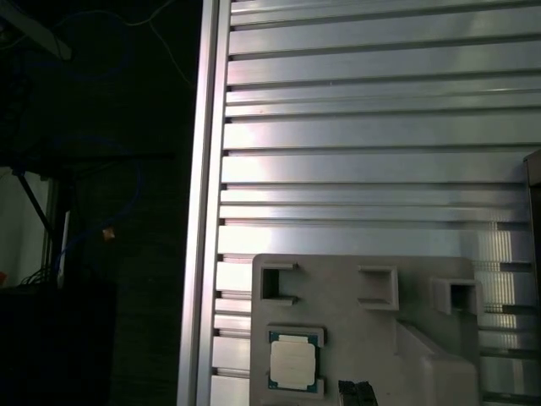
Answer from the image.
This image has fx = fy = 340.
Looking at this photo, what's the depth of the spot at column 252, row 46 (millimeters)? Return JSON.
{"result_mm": 377}
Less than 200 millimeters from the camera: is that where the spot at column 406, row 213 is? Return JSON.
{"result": false}
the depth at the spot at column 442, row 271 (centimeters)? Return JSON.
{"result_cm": 33.5}
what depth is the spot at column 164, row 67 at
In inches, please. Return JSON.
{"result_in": 51.4}
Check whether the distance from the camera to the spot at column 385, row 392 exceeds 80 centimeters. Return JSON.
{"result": false}
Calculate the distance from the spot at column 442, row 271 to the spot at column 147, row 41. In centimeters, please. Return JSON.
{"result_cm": 140.0}
